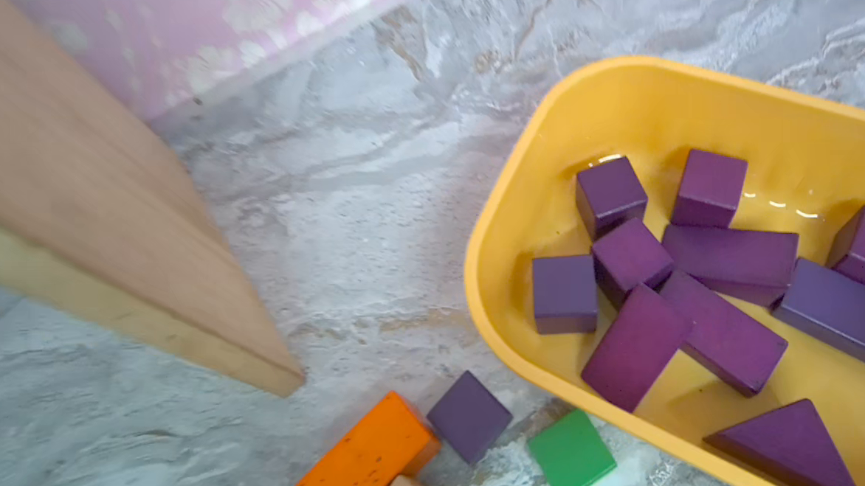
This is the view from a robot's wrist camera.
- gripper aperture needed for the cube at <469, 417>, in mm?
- Approximately 32 mm.
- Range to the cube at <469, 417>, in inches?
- That's 9 in.
